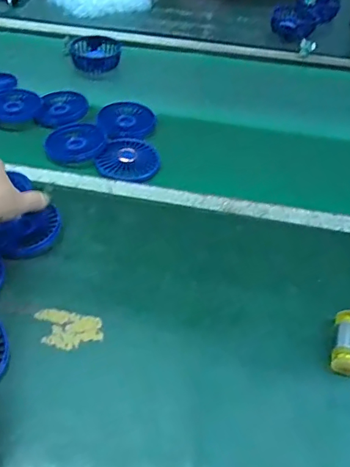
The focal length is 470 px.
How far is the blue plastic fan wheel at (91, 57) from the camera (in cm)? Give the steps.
Edge pixels: (68, 52), (121, 52)
Real size ≈ 9.4 cm
Size in the image = 121 − 68 = 53 px
Depth = focal length × real size ÷ size in the image = 470 × 9.4 ÷ 53 = 83.4 cm
